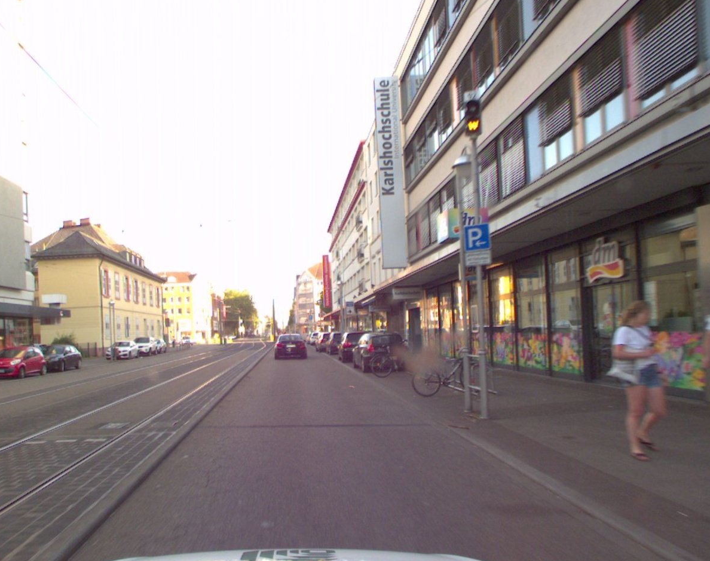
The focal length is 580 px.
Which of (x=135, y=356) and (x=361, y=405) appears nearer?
(x=361, y=405)

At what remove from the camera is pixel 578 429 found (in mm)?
8525

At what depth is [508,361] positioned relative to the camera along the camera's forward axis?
18.1 m

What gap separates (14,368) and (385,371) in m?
16.9

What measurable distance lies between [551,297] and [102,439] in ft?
37.8

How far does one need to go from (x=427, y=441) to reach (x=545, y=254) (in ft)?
28.6

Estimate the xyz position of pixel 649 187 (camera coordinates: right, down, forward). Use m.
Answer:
(4.54, -1.39, 9.98)

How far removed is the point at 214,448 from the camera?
24.7 feet

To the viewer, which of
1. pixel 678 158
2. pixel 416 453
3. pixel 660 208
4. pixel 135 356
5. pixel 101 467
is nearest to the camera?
pixel 101 467

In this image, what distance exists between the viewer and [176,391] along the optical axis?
1504cm

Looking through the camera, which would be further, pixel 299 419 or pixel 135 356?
pixel 135 356

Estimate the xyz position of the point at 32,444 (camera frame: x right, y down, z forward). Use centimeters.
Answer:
(-463, 231, 762)

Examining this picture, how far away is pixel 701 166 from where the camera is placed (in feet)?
29.0

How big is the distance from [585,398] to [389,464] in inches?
233

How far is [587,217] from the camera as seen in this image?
12355mm

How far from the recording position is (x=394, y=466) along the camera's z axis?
659 cm

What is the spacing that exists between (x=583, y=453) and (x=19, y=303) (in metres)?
35.8

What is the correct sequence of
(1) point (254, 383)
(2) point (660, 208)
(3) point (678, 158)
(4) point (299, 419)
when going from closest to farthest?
(3) point (678, 158) < (4) point (299, 419) < (2) point (660, 208) < (1) point (254, 383)

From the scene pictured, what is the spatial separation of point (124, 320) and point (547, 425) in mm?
53306

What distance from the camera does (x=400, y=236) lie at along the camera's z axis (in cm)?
3118

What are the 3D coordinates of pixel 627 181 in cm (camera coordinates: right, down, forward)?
(400, -142, 949)

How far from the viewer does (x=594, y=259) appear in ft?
43.1
